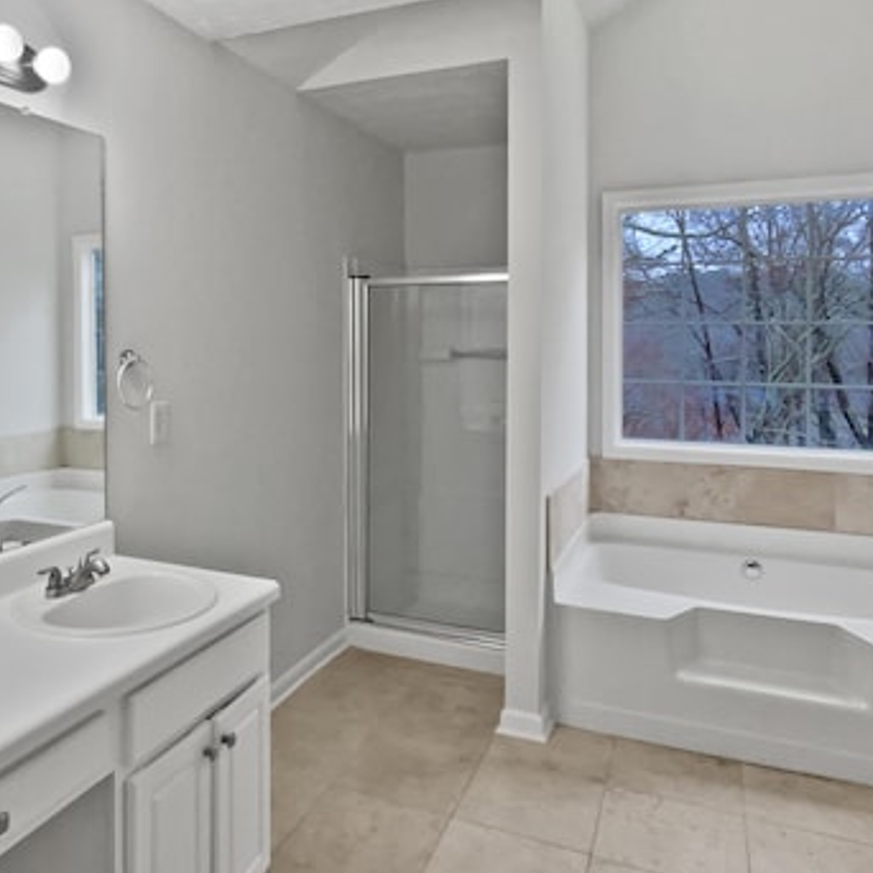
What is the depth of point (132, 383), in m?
2.455
